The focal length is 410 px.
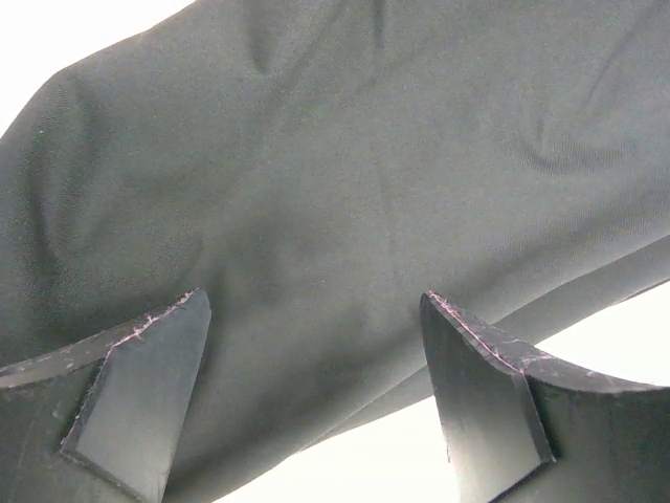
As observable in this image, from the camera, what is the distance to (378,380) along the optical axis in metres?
0.215

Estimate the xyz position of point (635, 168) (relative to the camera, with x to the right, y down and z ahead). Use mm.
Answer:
(183, -52, 240)

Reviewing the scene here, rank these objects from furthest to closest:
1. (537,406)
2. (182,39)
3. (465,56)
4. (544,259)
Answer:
(544,259)
(465,56)
(182,39)
(537,406)

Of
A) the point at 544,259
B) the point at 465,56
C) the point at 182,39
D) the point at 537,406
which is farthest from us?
the point at 544,259

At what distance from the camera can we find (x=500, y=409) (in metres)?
0.079

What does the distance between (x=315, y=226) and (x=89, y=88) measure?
0.353ft

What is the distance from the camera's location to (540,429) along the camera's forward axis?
65mm

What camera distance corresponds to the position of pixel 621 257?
0.250 meters

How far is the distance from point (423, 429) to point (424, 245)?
0.443 ft

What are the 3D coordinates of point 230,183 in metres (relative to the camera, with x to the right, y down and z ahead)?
(-0.043, -0.032, 0.182)

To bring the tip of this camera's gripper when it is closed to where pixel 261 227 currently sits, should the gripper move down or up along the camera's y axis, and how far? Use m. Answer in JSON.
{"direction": "up", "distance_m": 0.030}

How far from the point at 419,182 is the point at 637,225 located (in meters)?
0.153

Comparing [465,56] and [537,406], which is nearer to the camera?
[537,406]

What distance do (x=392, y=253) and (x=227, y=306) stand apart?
0.086 m

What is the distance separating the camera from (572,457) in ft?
0.193

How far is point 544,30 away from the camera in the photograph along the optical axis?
201mm

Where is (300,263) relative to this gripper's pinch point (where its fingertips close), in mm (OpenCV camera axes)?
(-7, -13, 53)

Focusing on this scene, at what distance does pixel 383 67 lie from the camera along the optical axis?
185 millimetres

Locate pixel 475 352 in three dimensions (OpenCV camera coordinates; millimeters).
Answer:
(34, 22, 92)

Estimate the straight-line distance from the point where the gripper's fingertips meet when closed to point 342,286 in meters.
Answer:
0.061

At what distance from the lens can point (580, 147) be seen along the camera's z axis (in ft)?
0.739

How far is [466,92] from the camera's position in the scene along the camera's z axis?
19.8cm

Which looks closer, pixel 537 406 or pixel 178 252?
pixel 537 406

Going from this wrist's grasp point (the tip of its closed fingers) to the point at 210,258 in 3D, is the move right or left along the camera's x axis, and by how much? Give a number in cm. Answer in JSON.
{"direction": "left", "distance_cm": 4.8}

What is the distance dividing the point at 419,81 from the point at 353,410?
0.165 meters

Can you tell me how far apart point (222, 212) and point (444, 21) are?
0.134 meters

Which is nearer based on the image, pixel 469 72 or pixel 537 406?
pixel 537 406
